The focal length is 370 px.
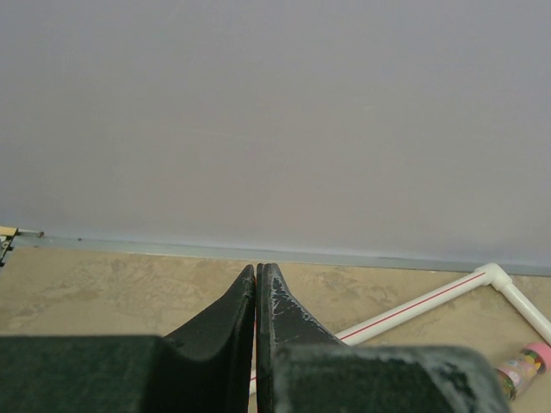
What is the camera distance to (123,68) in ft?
1.331

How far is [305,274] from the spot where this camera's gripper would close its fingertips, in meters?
0.472

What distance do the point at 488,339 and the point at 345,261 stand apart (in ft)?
0.851

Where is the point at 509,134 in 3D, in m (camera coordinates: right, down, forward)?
(0.322, -0.099, 0.500)

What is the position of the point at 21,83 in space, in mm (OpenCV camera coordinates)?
(-280, -136, 411)

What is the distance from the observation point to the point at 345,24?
388mm

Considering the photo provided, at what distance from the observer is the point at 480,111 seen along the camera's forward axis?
472mm

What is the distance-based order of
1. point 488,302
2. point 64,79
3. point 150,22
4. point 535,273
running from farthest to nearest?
point 535,273 > point 488,302 > point 64,79 > point 150,22

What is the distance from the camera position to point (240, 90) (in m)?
0.433

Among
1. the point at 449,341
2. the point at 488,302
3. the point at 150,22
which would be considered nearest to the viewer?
the point at 150,22

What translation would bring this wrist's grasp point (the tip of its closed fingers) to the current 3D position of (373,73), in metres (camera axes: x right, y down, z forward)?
(0.118, -0.181, 0.280)

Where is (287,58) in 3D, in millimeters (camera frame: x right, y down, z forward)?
(14, -164, 409)

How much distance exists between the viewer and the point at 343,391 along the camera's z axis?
0.098 ft

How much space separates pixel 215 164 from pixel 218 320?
0.430 m

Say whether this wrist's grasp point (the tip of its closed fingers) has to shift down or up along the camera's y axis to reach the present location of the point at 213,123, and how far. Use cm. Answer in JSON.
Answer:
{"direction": "up", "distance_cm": 12.9}

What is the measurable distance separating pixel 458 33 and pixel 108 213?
0.517 meters

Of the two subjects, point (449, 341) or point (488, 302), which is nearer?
point (449, 341)

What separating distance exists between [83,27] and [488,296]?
721 mm

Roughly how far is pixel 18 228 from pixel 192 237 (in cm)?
26.2

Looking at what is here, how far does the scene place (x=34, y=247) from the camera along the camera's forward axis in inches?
21.63

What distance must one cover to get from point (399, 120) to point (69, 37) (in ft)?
1.268

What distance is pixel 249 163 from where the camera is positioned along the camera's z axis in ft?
1.659

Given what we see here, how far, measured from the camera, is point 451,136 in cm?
49.6

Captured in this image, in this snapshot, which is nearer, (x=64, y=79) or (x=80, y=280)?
(x=64, y=79)

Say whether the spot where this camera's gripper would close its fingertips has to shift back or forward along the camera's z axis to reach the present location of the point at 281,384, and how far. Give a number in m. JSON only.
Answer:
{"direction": "back", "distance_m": 0.117}

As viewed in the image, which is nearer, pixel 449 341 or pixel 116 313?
pixel 116 313

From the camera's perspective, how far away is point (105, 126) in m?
0.454
